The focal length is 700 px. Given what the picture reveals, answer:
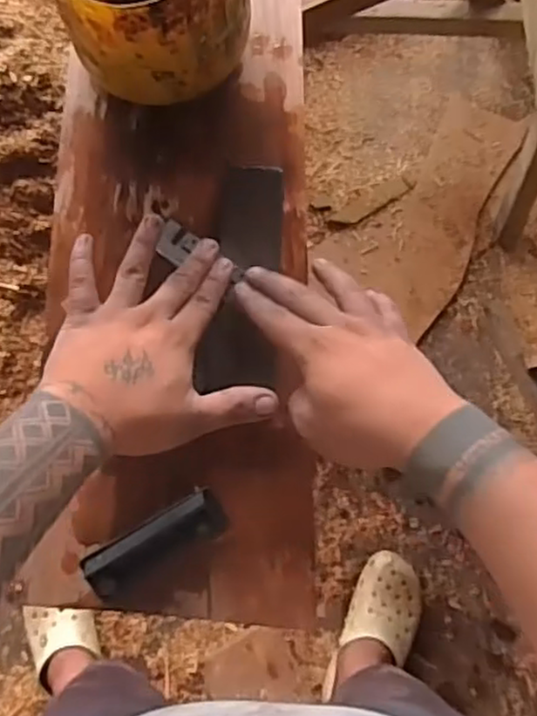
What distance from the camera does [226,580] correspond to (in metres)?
0.56

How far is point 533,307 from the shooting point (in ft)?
5.33

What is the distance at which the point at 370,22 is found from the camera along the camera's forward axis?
1.39 m

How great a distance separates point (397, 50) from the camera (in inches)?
68.25

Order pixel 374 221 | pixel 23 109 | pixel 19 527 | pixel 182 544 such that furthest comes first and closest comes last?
pixel 374 221, pixel 23 109, pixel 182 544, pixel 19 527

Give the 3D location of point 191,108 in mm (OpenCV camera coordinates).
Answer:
(-72, -233, 627)

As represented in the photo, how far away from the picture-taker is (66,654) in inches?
51.38

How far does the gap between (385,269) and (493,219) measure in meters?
0.29

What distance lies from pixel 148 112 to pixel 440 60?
4.497 ft

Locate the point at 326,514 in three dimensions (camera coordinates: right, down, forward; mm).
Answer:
(114, 309, 1477)

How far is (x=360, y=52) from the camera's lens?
5.630 feet

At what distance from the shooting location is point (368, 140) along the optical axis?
1.66m

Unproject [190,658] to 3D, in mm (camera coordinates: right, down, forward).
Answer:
(-148, 552, 1388)

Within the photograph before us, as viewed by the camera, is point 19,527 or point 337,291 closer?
point 19,527

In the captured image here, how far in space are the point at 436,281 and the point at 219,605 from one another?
1.17 meters

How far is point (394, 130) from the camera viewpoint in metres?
1.67

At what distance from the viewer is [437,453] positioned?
448 mm

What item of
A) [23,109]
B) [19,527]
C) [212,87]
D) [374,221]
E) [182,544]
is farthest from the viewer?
[374,221]

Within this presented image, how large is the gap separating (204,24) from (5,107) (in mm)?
966

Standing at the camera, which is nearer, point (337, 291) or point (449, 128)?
point (337, 291)

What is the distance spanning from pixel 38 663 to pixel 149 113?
107.3 centimetres

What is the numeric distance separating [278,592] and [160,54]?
0.42 metres

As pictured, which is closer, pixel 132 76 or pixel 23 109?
pixel 132 76
